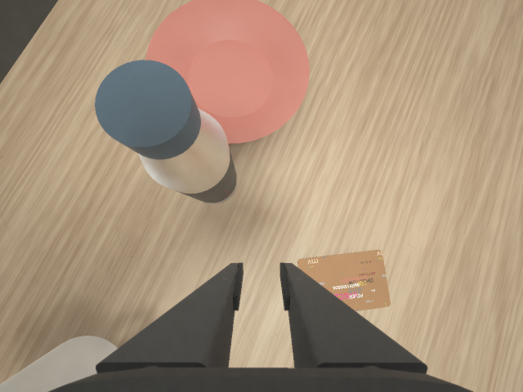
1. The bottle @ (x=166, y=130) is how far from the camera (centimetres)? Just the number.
6.4
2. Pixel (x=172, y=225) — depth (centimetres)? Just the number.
19.0
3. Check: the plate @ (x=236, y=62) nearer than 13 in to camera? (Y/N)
Y.
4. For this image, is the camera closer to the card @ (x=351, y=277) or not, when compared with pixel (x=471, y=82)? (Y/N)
Y.
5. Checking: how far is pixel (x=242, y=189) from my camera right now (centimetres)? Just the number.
19.8
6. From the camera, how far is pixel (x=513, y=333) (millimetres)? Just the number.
198
